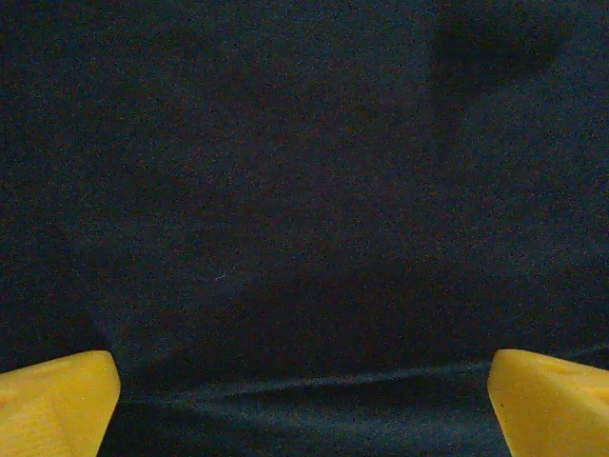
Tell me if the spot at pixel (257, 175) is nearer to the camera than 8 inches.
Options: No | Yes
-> Yes
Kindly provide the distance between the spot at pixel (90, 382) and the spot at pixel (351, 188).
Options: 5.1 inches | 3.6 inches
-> 3.6 inches
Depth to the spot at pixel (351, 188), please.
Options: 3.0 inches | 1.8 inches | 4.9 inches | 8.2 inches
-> 4.9 inches
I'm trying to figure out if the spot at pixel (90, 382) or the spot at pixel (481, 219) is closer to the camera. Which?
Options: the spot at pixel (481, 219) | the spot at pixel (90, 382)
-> the spot at pixel (90, 382)
